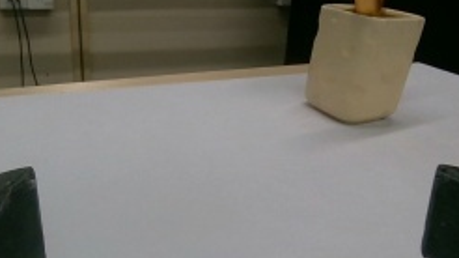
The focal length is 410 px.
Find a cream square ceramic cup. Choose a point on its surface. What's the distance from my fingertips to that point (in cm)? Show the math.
Where the fingertips would meet: at (227, 182), depth: about 11.4 cm
Cream square ceramic cup: at (366, 45), depth: about 38.3 cm
Forward = object depth - fingertip depth = 38.3 - 11.4 = 26.9 cm
Right of the fingertips: about 15.5 cm
Down from the fingertips: about -11.2 cm
Total distance = sqrt(forward^2 + right^2 + down^2) = sqrt(26.9^2 + 15.5^2 + (-11.2)^2) = 33.0 cm
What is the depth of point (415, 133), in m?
0.417
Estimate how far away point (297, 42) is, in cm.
149.7
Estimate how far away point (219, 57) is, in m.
1.797
